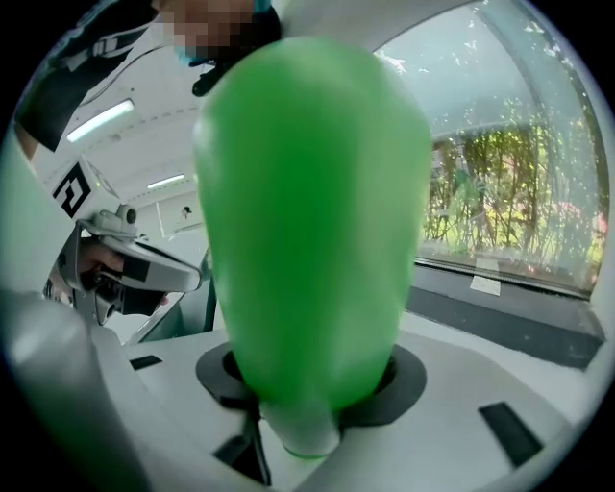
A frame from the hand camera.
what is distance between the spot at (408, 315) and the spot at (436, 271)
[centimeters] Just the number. 8.0
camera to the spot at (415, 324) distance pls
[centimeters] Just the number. 15.7
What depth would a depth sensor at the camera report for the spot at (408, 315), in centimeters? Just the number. 17.4
